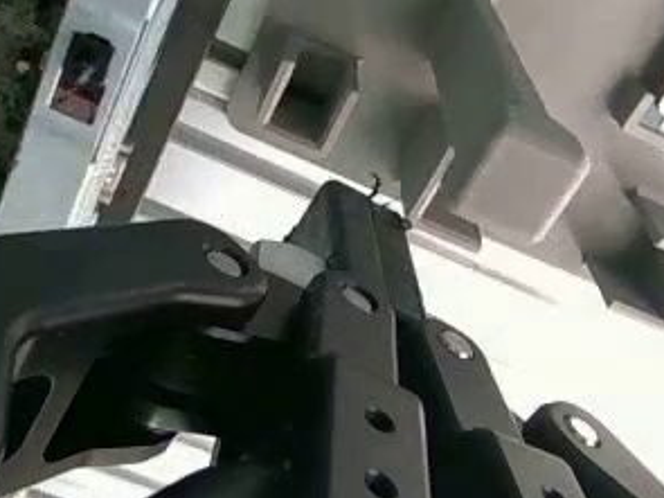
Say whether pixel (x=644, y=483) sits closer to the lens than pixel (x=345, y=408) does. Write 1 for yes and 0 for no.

0

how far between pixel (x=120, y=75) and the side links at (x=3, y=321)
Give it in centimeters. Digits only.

11.6

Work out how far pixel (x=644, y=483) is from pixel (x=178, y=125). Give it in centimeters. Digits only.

29.6

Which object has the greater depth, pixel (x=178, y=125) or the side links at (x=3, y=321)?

pixel (x=178, y=125)

